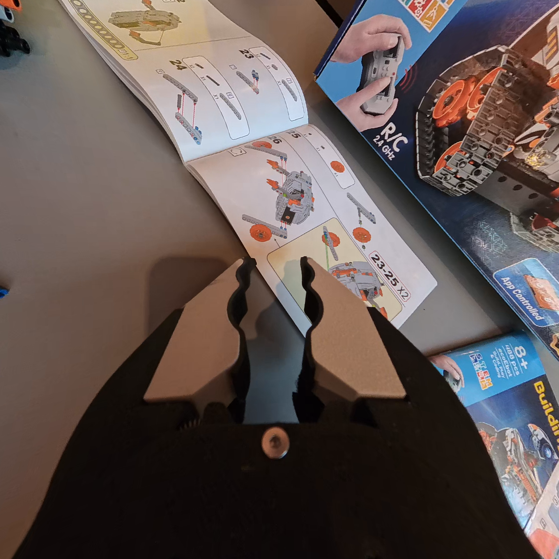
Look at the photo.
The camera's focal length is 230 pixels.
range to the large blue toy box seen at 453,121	6.5 inches.
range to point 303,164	7.4 inches.
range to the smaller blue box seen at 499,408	6.9 inches.
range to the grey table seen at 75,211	5.4 inches.
